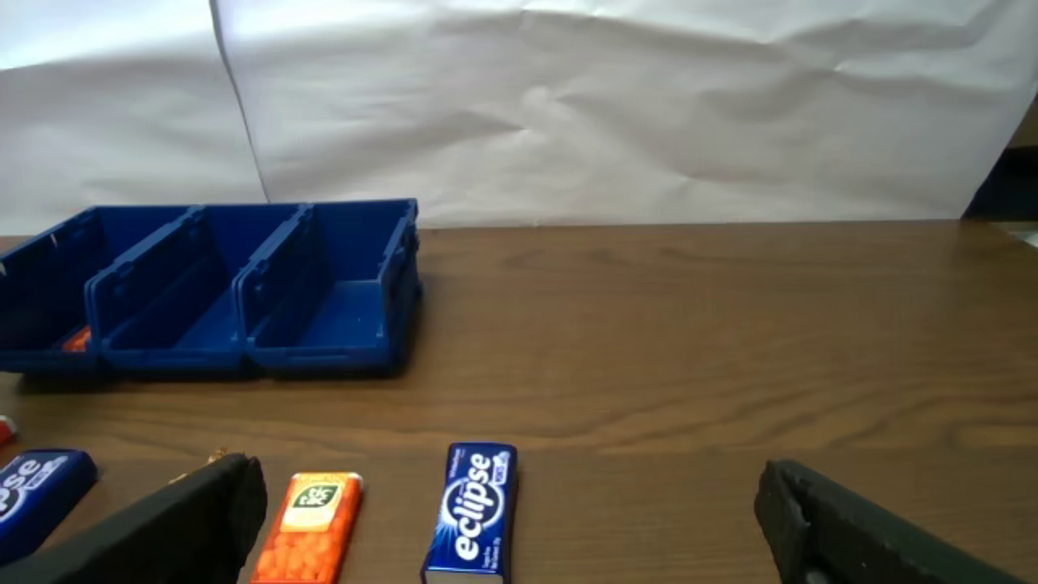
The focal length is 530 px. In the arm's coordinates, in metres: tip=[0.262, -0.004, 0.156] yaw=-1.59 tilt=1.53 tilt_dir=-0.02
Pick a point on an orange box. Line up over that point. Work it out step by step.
Orange box: pixel (304, 549)
Going straight down, the gripper lands: below the image
Error right in the image: about -0.107 m
Error up in the image: about 0.083 m
Image right, in the arm's axes = (cos(yaw), sin(yaw)) = (cos(-1.59), sin(-1.59)) = (-0.019, -1.000)
Image up, in the arm's axes = (-sin(yaw), cos(yaw)) = (1.000, -0.019)
Move = error right * image right + error up * image up = -0.107 * (-0.019, -1.000) + 0.083 * (1.000, -0.019) = (0.085, 0.105) m
Goal = tip + move = (0.262, -0.004) + (0.085, 0.105) = (0.347, 0.101) m
Distance to move = sqrt(0.085^2 + 0.105^2) = 0.135 m
Already lined up (within 0.02 m)? 0.135 >= 0.02, so no
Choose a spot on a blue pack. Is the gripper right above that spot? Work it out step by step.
Blue pack: pixel (466, 557)
Going straight down, the gripper lands: below the image
Error right in the image: about -0.029 m
Error up in the image: about 0.078 m
Image right, in the arm's axes = (cos(yaw), sin(yaw)) = (cos(-1.59), sin(-1.59)) = (-0.019, -1.000)
Image up, in the arm's axes = (-sin(yaw), cos(yaw)) = (1.000, -0.019)
Move = error right * image right + error up * image up = -0.029 * (-0.019, -1.000) + 0.078 * (1.000, -0.019) = (0.079, 0.028) m
Goal = tip + move = (0.262, -0.004) + (0.079, 0.028) = (0.341, 0.024) m
Distance to move = sqrt(0.079^2 + 0.028^2) = 0.084 m
Lined up (within 0.02 m)? 0.084 >= 0.02, so no
